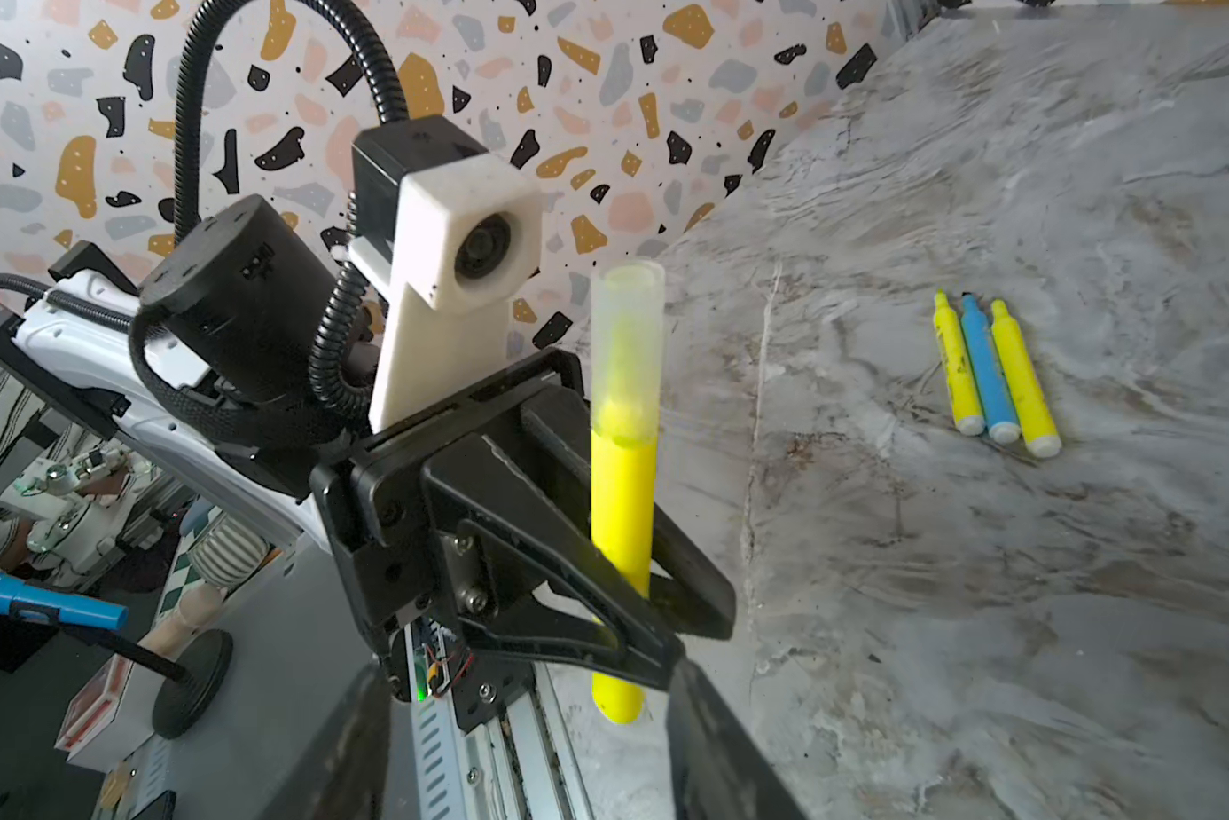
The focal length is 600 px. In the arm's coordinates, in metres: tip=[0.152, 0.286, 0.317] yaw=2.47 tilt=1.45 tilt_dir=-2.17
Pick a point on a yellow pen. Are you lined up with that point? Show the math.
Yellow pen: at (622, 528)
Going straight down, the gripper lands: below the picture
Error right in the picture ≈ 0.011 m
Error up in the picture ≈ 0.046 m
Picture right, in the arm's axes = (cos(yaw), sin(yaw)) = (cos(2.47), sin(2.47)) = (-0.783, 0.622)
Picture up, in the arm's axes = (-sin(yaw), cos(yaw)) = (-0.622, -0.783)
Move = error right × picture right + error up × picture up = 0.011 × (-0.783, 0.622) + 0.046 × (-0.622, -0.783) = (-0.037, -0.029) m
Goal = tip + move = (0.152, 0.286) + (-0.037, -0.029) = (0.115, 0.257) m
Distance to move = √((-0.037)² + (-0.029)²) = 0.047 m
Lined up (within 0.02 m)? 0.047 ≥ 0.02, so no
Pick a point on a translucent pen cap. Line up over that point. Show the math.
Translucent pen cap: at (628, 324)
Going straight down, the gripper lands: below the picture
Error right in the picture ≈ 0.037 m
Error up in the picture ≈ 0.052 m
Picture right, in the arm's axes = (cos(yaw), sin(yaw)) = (cos(2.47), sin(2.47)) = (-0.783, 0.622)
Picture up, in the arm's axes = (-sin(yaw), cos(yaw)) = (-0.622, -0.783)
Move = error right × picture right + error up × picture up = 0.037 × (-0.783, 0.622) + 0.052 × (-0.622, -0.783) = (-0.061, -0.018) m
Goal = tip + move = (0.152, 0.286) + (-0.061, -0.018) = (0.091, 0.268) m
Distance to move = √((-0.061)² + (-0.018)²) = 0.064 m
Lined up to begin with (within 0.02 m)? 0.064 ≥ 0.02, so no
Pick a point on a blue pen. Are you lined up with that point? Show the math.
Blue pen: at (985, 370)
Going straight down, the gripper lands: below the picture
Error right in the picture ≈ 0.178 m
Error up in the picture ≈ 0.258 m
Picture right, in the arm's axes = (cos(yaw), sin(yaw)) = (cos(2.47), sin(2.47)) = (-0.783, 0.622)
Picture up, in the arm's axes = (-sin(yaw), cos(yaw)) = (-0.622, -0.783)
Move = error right × picture right + error up × picture up = 0.178 × (-0.783, 0.622) + 0.258 × (-0.622, -0.783) = (-0.300, -0.091) m
Goal = tip + move = (0.152, 0.286) + (-0.300, -0.091) = (-0.148, 0.195) m
Distance to move = √((-0.300)² + (-0.091)²) = 0.313 m
Lined up (within 0.02 m)? 0.313 ≥ 0.02, so no
